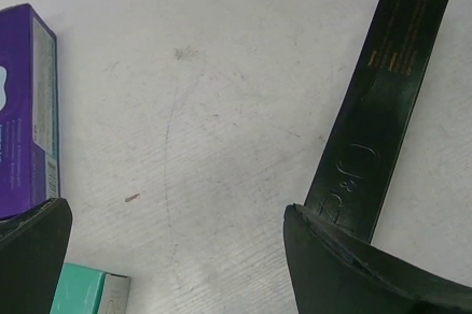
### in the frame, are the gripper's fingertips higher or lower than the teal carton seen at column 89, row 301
higher

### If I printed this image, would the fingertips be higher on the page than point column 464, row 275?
yes

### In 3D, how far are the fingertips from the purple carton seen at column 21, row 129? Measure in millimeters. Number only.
203

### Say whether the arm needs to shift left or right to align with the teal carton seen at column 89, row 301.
left

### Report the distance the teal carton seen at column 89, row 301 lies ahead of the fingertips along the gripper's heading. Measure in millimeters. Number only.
14

